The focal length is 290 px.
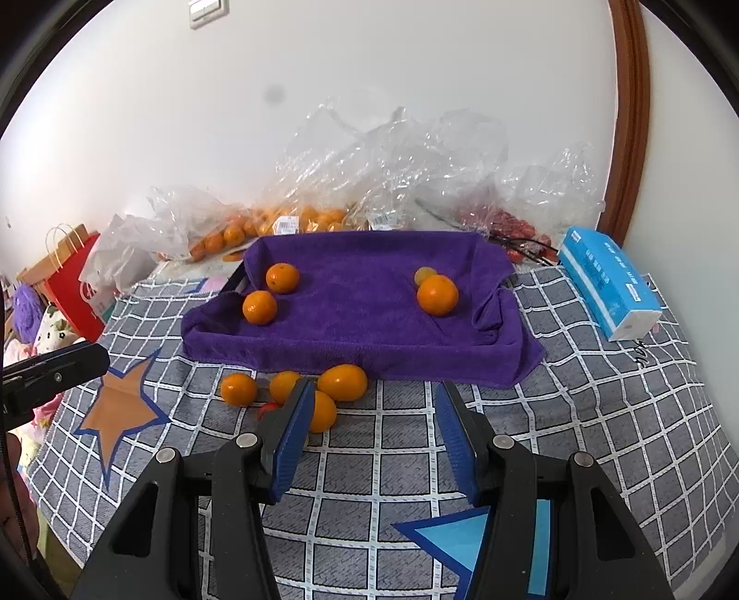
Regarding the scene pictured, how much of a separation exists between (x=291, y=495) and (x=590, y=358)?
30.3 cm

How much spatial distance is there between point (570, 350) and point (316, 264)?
1.104 ft

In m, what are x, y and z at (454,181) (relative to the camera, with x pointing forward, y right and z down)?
(0.331, 0.103, -0.172)

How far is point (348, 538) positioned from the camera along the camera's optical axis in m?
0.15

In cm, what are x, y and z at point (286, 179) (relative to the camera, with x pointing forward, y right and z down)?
(41.5, -14.5, -22.1)

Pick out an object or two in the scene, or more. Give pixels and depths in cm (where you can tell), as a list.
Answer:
- blue tissue pack [610, 286]: 23.8 cm
- small red fruit [268, 408]
- small greenish fruit [426, 274]
- red paper bag [74, 286]
- purple towel [369, 350]: 23.5 cm

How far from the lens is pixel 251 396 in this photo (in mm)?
233

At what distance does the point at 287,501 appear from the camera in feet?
0.56

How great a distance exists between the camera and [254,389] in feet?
0.78

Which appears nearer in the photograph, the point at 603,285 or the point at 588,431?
the point at 588,431

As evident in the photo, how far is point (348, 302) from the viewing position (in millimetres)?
327

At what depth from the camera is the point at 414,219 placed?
15.29 inches

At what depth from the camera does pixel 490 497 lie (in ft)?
0.20

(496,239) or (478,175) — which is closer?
(478,175)

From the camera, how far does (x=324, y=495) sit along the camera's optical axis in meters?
0.18

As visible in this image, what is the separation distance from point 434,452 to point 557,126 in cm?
56.0

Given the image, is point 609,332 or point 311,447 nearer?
point 311,447

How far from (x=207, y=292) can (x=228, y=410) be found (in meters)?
0.21
